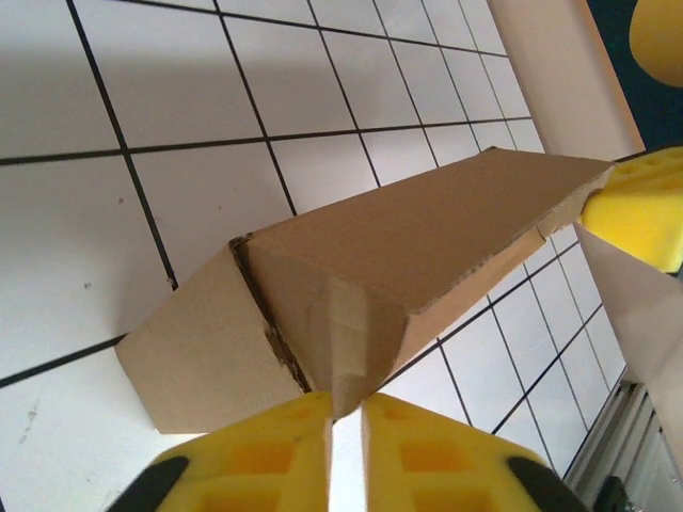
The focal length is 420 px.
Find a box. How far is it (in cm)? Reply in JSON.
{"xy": [323, 299], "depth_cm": 9.3}
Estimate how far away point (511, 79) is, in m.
0.63
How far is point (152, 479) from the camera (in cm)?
5.8
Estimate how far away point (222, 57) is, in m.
0.30
